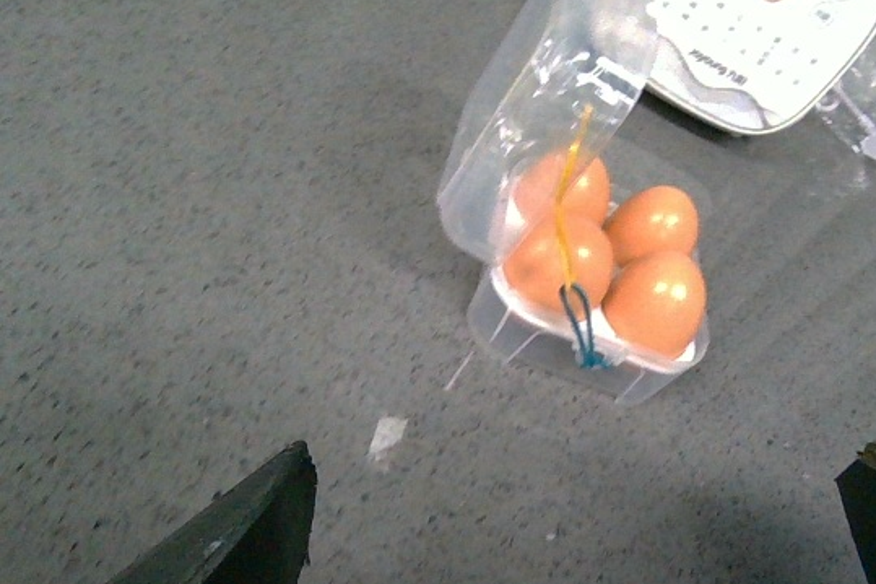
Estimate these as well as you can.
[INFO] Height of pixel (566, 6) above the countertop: 5.2 inches
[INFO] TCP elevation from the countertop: 4.9 inches
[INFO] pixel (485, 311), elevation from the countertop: 0.8 inches
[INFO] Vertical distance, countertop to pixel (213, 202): 0.0 inches
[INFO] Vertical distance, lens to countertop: 8.0 inches
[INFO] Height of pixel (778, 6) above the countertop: 4.1 inches
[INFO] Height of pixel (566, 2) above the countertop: 5.2 inches
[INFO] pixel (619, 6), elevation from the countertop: 5.4 inches
